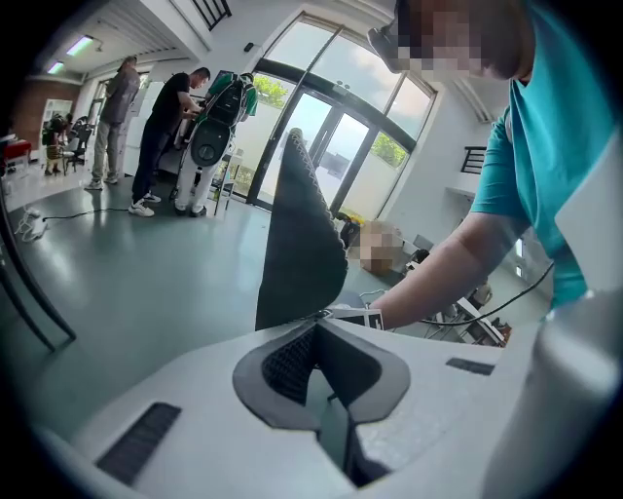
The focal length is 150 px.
Depth to the point at x=221, y=271, please. Measure in centimetres.
Answer: Estimated at 100cm.
Is the point at x=254, y=153 more than 380cm from where the picture was taken? Return a boolean.
Answer: False
In this picture, how far from the camera is the point at x=322, y=184? Measure in centimetres.
Answer: I'd estimate 265cm.
Let me know the depth of the point at x=361, y=223. Measure in centimetres.
Answer: About 271cm from the camera.
